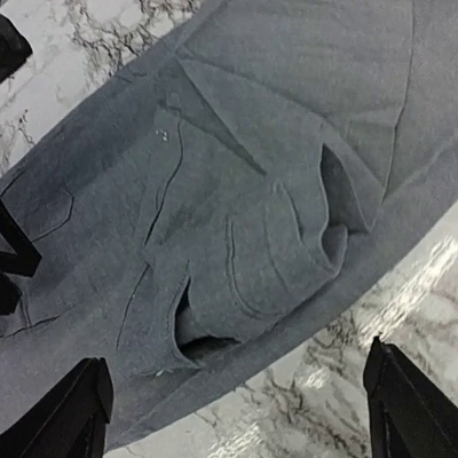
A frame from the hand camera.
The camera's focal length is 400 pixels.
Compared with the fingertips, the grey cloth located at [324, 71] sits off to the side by 0.06 meters to the right.
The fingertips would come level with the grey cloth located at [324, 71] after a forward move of 0.17 meters.
